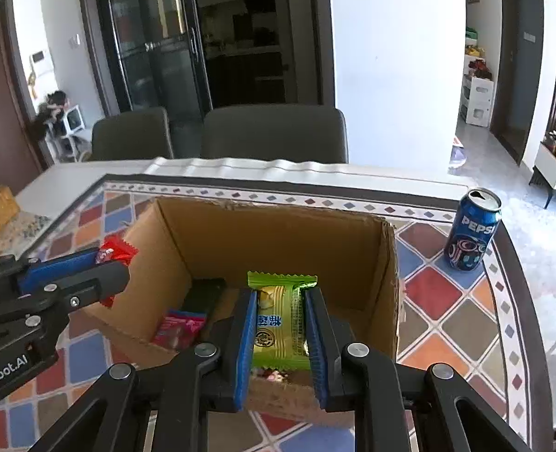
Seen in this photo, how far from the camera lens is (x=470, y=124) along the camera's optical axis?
2665 mm

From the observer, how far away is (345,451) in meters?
0.20

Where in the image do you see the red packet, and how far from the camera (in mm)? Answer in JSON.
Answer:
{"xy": [117, 252], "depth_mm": 145}

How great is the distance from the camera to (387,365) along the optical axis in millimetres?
70

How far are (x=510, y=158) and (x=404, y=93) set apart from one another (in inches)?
76.38

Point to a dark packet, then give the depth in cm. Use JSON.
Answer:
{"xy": [207, 292], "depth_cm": 34.2}

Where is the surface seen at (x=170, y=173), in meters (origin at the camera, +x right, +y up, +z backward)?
(-0.268, 0.128, -0.662)

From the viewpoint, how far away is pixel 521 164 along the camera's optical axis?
1873mm

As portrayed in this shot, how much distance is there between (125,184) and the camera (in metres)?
0.66

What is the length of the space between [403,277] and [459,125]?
10.592 feet

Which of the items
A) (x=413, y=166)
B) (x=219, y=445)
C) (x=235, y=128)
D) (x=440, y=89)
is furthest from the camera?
(x=413, y=166)

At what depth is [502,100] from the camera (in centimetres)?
222.2

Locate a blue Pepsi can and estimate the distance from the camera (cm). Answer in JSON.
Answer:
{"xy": [472, 232], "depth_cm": 30.3}

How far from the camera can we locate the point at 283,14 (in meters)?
1.21

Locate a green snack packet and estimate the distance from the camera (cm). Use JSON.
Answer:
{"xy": [281, 317], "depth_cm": 11.5}

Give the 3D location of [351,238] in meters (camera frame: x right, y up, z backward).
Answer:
(0.065, -0.011, -0.245)

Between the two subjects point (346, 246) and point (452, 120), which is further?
point (452, 120)

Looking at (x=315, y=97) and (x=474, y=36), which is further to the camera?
(x=474, y=36)

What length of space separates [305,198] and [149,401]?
0.48 m

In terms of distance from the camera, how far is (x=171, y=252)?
31.5 cm

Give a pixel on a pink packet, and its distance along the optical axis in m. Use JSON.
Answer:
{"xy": [179, 328], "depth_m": 0.269}

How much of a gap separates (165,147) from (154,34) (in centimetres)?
110.1

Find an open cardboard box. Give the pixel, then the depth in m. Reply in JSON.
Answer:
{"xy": [276, 234], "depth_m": 0.267}
